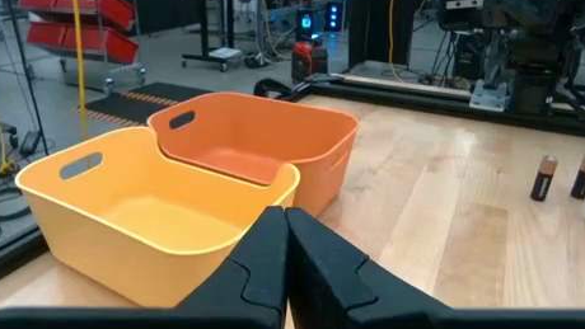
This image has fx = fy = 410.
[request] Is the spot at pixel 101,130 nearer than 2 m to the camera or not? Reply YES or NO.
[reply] NO
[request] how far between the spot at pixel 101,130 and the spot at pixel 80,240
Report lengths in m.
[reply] 2.80 m
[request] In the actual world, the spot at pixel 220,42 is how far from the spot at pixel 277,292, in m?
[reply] 5.18 m
